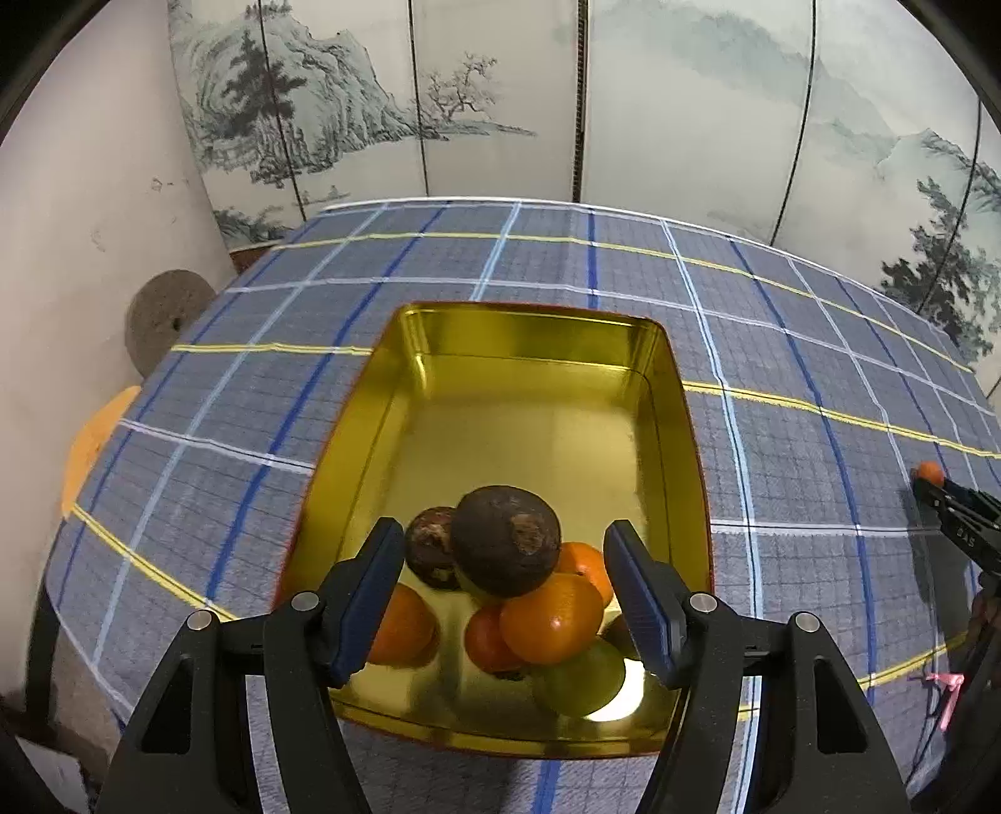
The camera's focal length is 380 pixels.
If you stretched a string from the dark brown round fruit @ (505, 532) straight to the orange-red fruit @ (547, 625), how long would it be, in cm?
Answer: About 3.7cm.
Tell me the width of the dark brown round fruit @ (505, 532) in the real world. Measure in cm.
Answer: About 3.7cm.
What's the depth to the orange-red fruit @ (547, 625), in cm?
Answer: About 11.7cm.
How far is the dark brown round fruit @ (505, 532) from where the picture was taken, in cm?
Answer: About 11.9cm.
